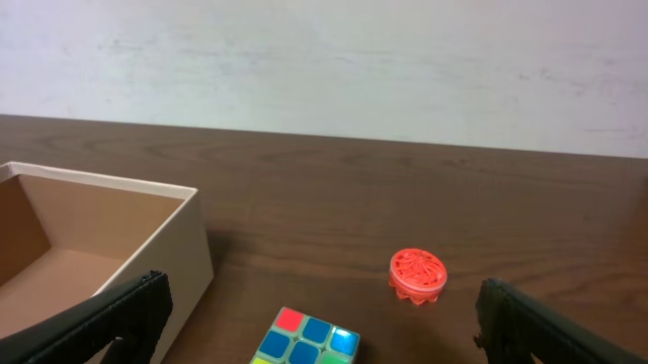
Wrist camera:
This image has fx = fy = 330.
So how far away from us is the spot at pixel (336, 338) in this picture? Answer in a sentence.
The spot at pixel (336, 338) has a depth from the camera of 20.6 cm.
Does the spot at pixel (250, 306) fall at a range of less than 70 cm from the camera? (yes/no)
yes
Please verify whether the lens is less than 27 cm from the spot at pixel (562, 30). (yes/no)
no
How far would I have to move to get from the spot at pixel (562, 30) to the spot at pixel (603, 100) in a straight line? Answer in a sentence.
The segment joining the spot at pixel (562, 30) and the spot at pixel (603, 100) has a length of 14.9 cm.
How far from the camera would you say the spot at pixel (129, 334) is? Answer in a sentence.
The distance from the camera to the spot at pixel (129, 334) is 7.9 cm.
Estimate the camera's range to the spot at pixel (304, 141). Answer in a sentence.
The range from the camera to the spot at pixel (304, 141) is 59.4 cm.
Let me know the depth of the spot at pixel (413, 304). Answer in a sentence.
The camera's distance to the spot at pixel (413, 304) comes out to 29.7 cm.
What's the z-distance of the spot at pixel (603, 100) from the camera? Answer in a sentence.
The camera is separated from the spot at pixel (603, 100) by 53.8 cm.
